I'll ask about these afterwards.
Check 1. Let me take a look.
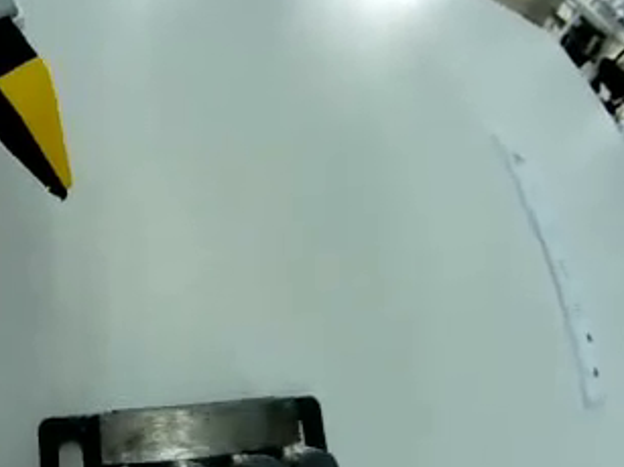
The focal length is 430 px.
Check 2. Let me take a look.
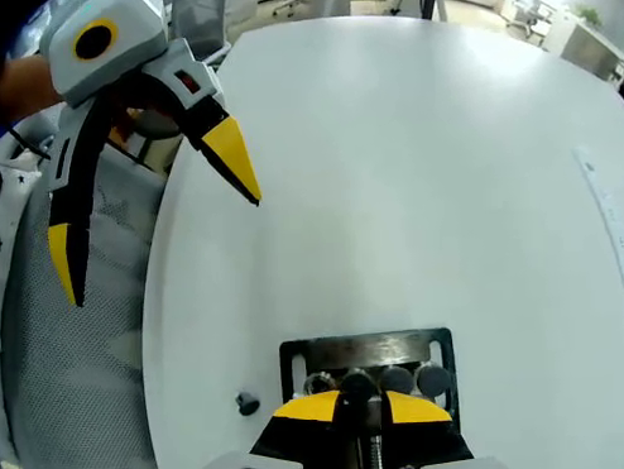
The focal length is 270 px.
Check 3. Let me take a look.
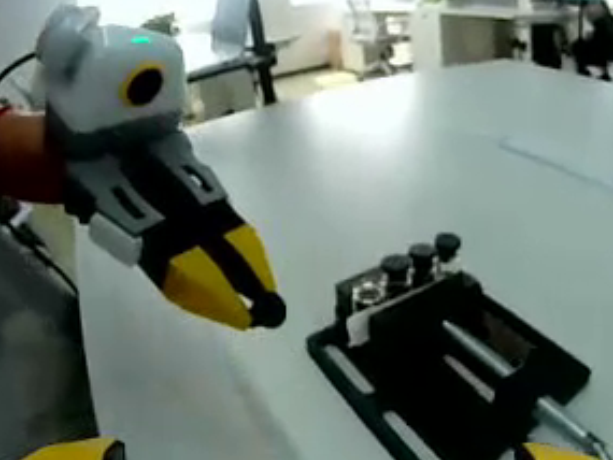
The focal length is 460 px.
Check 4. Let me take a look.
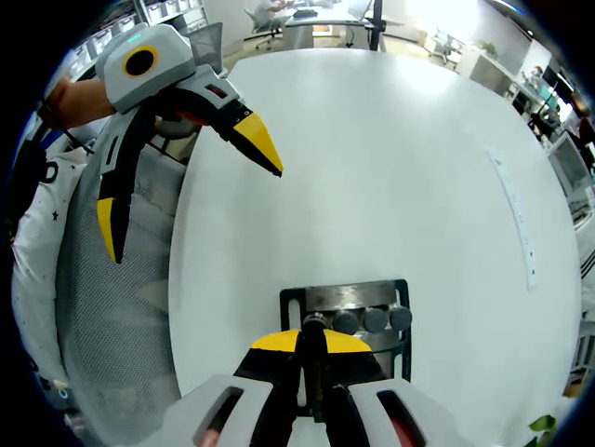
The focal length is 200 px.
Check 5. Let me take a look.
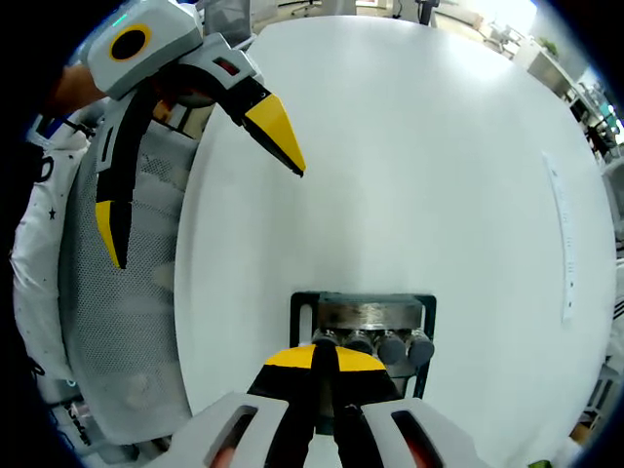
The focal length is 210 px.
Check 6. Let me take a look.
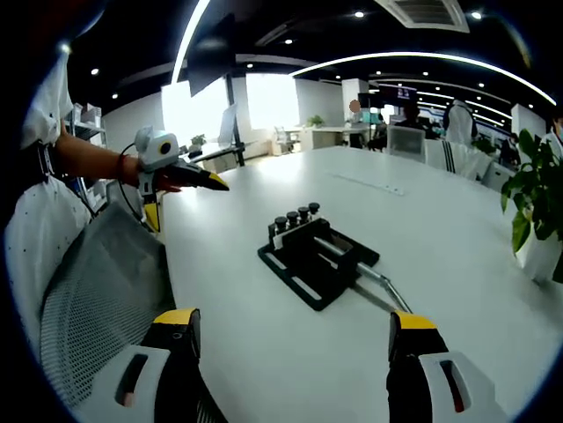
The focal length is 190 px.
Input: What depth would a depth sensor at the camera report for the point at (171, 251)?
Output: The camera sees the point at (171, 251) at a depth of 33.3 cm.
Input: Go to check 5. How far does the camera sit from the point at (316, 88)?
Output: Relative to the camera, the point at (316, 88) sits at a depth of 22.5 cm.
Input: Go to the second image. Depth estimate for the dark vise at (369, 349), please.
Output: The dark vise at (369, 349) has a depth from the camera of 15.3 cm.
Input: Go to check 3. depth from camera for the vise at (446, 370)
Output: The vise at (446, 370) sits 27.1 cm from the camera.
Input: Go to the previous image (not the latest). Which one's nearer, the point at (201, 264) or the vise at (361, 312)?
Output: Comparing how far the point at (201, 264) and the vise at (361, 312) are from the camera, the nearer is the vise at (361, 312).
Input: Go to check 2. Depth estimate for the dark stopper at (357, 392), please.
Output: The dark stopper at (357, 392) is at a depth of 12.4 cm.
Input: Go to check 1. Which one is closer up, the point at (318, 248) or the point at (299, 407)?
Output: Out of the point at (318, 248) and the point at (299, 407), closest to the camera is the point at (299, 407).
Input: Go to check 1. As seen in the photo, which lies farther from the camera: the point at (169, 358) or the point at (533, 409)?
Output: Given the point at (169, 358) and the point at (533, 409), the farther one from the lens is the point at (533, 409).
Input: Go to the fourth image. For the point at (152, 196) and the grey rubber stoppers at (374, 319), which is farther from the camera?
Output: As for the point at (152, 196) and the grey rubber stoppers at (374, 319), the farther away is the point at (152, 196).
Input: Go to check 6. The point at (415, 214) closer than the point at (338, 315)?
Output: no
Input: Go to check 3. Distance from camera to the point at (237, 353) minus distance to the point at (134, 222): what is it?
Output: From the camera, the point at (237, 353) is more distant than the point at (134, 222) by 10.7 cm.
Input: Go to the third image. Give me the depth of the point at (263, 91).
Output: The point at (263, 91) has a depth from the camera of 112.2 cm.
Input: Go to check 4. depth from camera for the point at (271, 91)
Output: The point at (271, 91) sits 31.9 cm from the camera.
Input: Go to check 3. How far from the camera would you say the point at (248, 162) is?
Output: Looking through the camera, the point at (248, 162) is about 66.1 cm away.
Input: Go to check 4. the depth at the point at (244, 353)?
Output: The point at (244, 353) is at a depth of 18.5 cm.
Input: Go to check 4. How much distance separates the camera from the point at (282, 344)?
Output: Seen from the camera, the point at (282, 344) lies at a depth of 9.0 cm.
